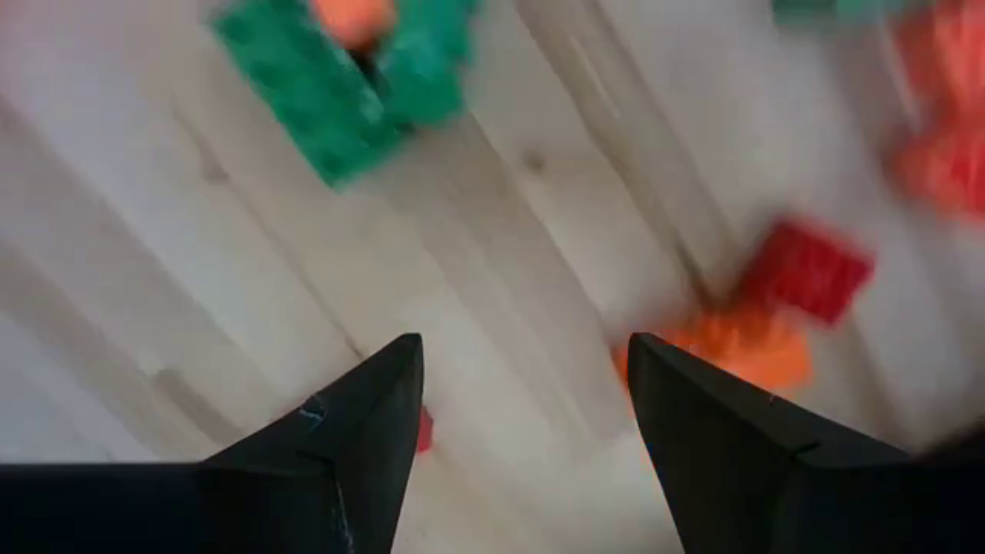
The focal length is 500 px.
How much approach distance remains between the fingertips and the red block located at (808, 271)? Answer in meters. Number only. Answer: 0.070
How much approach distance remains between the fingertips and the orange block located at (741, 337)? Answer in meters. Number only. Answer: 0.065
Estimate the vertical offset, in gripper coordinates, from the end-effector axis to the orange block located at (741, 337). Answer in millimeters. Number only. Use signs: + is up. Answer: -29
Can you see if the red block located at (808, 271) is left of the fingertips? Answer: No
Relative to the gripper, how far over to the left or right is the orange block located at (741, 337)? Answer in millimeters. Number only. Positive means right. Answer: 80
